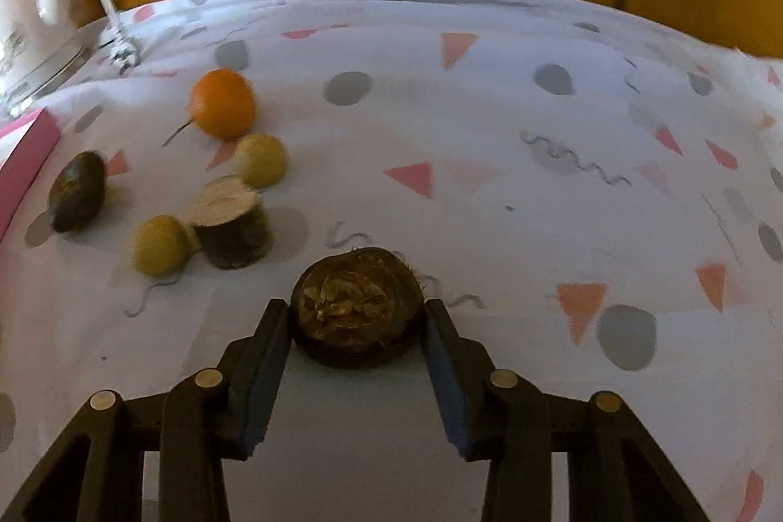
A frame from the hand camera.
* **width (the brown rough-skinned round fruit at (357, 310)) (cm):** 4.0
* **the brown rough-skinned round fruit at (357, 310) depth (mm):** 105
